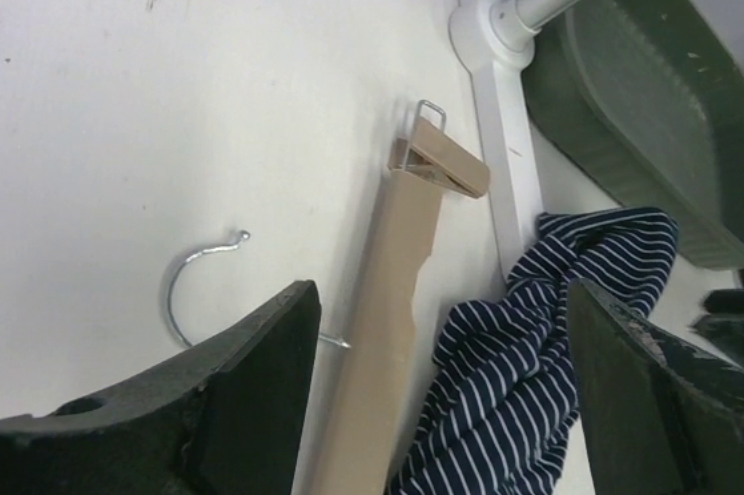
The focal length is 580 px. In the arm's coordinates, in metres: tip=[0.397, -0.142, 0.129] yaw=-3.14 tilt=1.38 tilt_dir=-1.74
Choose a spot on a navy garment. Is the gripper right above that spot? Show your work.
Navy garment: at (498, 417)
Where the gripper would land: (247, 360)
Gap right in the picture ≈ 0.097 m
Gap up in the picture ≈ -0.019 m
Picture right, in the arm's axes = (cos(yaw), sin(yaw)) = (cos(-3.14), sin(-3.14)) = (-1.000, -0.002)
Picture up, in the arm's axes = (-sin(yaw), cos(yaw)) = (0.002, -1.000)
Move = gap right · picture right + gap up · picture up = 0.097 · (-1.000, -0.002) + (-0.019) · (0.002, -1.000) = (-0.097, 0.019) m
Target = tip + move = (0.397, -0.142) + (-0.097, 0.019) = (0.300, -0.123) m
Distance to move = √((-0.097)² + 0.019²) = 0.099 m
Lined up (within 0.02 m)? 0.099 ≥ 0.02, so no
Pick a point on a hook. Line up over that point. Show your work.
Hook: at (232, 245)
Where the gripper would land: (247, 360)
Gap right in the picture ≈ -0.015 m
Gap up in the picture ≈ 0.045 m
Picture right, in the arm's axes = (cos(yaw), sin(yaw)) = (cos(-3.14), sin(-3.14)) = (-1.000, -0.002)
Picture up, in the arm's axes = (-sin(yaw), cos(yaw)) = (0.002, -1.000)
Move = gap right · picture right + gap up · picture up = -0.015 · (-1.000, -0.002) + 0.045 · (0.002, -1.000) = (0.015, -0.045) m
Target = tip + move = (0.397, -0.142) + (0.015, -0.045) = (0.412, -0.187) m
Distance to move = √(0.015² + (-0.045)²) = 0.047 m
Lined up before moving (within 0.02 m)? 0.047 ≥ 0.02, so no
